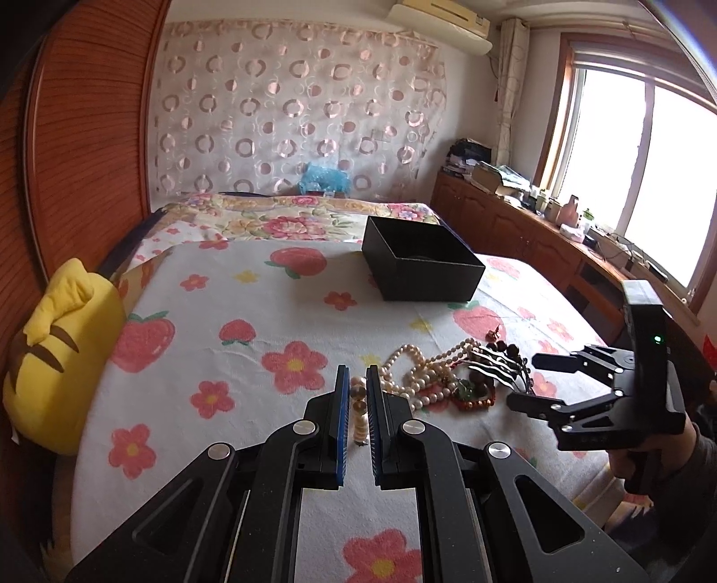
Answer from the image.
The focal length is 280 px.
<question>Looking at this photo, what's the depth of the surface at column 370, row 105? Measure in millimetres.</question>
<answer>1691 millimetres</answer>
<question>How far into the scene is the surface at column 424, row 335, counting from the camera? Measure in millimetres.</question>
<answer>283 millimetres</answer>
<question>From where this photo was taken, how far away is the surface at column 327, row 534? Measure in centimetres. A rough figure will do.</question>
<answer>12 centimetres</answer>
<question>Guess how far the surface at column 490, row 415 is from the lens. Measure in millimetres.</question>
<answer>210 millimetres</answer>
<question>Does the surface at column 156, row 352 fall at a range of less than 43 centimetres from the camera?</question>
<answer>yes</answer>
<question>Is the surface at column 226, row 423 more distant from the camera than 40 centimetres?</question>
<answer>no</answer>
